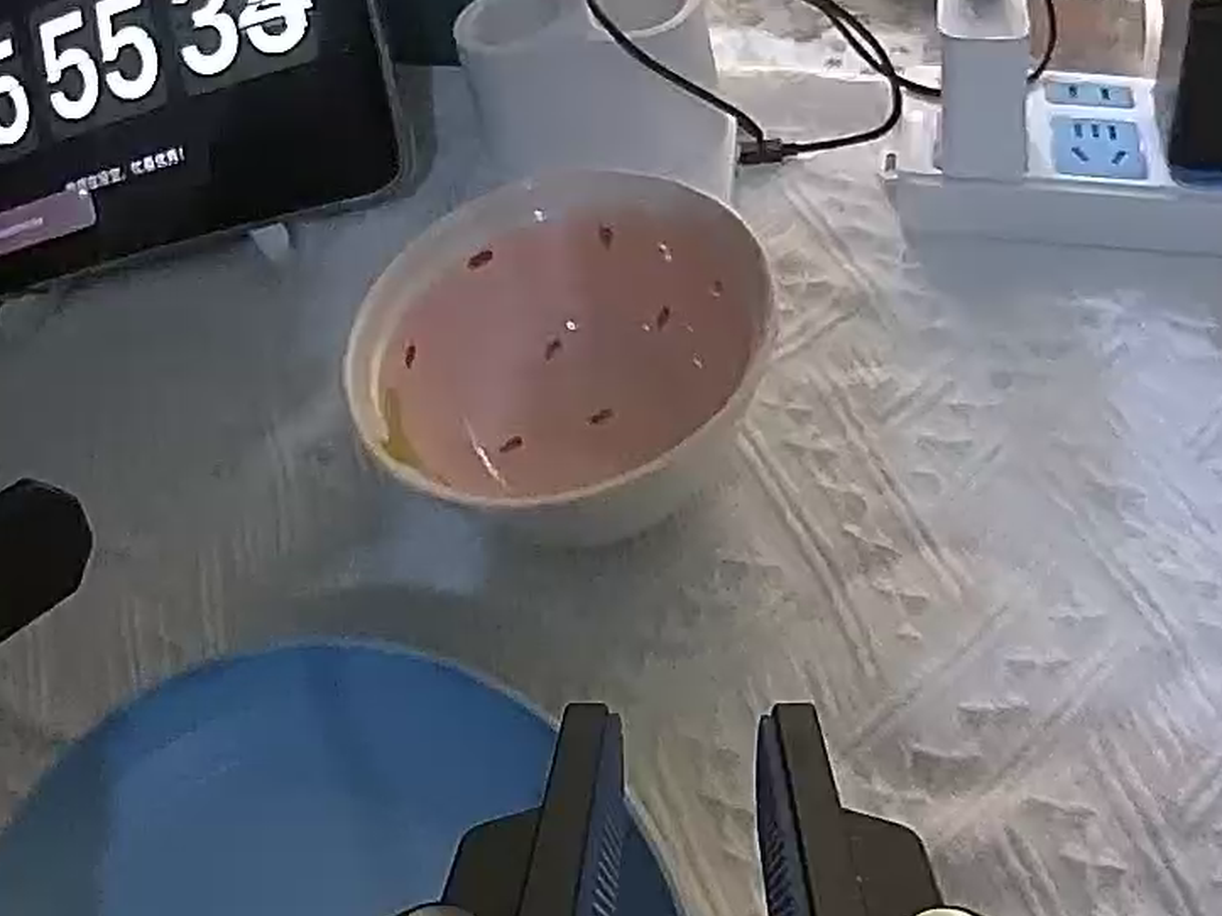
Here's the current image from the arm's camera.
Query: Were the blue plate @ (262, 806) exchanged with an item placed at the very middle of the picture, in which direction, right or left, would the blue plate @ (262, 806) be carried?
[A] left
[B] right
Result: [B]
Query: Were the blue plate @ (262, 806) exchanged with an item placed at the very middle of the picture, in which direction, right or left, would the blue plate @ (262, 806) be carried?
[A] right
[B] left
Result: [A]
